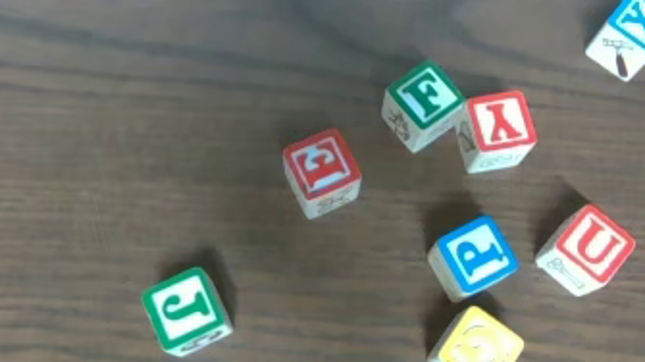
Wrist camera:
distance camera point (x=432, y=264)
Approximately 0.316 m.

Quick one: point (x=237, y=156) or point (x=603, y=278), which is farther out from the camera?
That would be point (x=237, y=156).

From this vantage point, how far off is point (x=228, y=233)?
It's about 0.325 m away.

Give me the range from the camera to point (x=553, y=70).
Somewhere near 0.359 m.

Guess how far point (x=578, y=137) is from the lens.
It's 0.345 m away.

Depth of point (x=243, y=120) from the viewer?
It's 0.347 m away.

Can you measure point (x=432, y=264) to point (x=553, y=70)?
Close to 0.138 m.

